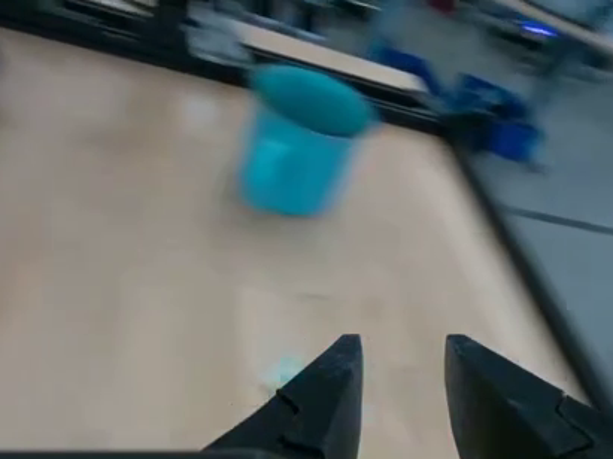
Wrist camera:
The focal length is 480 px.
Q1. How far is the mug located at (300, 140) laterally from where the fingertips are, in mm?
A1. 53 mm to the left

Q2. how far do I still have to push forward to be even with the mug located at (300, 140)
Use mm.
A2. ~292 mm

Q3. camera view, up or down, to get the fingers pointed at the mug located at (300, 140)
A3. Up

